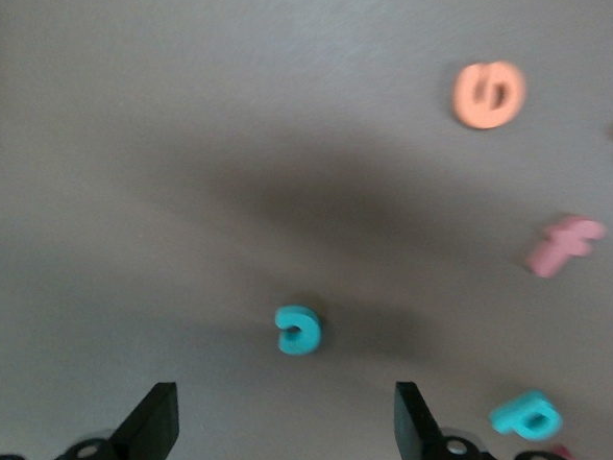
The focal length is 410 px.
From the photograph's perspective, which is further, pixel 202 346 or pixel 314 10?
pixel 202 346

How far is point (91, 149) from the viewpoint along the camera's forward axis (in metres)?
0.180

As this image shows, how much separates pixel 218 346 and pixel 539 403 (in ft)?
0.561

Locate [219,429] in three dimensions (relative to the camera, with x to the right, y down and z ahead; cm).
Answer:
(-5.0, 11.4, 22.8)

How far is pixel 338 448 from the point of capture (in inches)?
9.02

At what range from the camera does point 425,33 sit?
159 mm

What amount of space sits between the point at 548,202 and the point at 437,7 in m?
0.096

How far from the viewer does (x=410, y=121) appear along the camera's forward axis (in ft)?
0.559

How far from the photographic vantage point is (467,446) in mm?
103

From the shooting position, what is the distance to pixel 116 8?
161 millimetres

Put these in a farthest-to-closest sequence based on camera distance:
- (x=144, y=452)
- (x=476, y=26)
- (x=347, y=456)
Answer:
(x=347, y=456)
(x=476, y=26)
(x=144, y=452)

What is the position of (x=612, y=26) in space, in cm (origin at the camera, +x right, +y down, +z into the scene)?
(11.8, -7.8, 15.5)

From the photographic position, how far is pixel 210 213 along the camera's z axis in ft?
0.614

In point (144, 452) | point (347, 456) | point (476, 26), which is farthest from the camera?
point (347, 456)

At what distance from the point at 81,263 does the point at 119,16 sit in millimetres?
113

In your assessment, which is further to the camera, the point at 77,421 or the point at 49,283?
the point at 77,421

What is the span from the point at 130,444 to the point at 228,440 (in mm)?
132

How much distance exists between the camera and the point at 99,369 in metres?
0.218

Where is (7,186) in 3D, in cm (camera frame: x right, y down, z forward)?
(-13.8, -2.0, 18.7)

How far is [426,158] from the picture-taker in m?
0.175

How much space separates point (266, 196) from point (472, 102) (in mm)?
95

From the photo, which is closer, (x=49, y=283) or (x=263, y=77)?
(x=263, y=77)

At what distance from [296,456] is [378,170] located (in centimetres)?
17.2
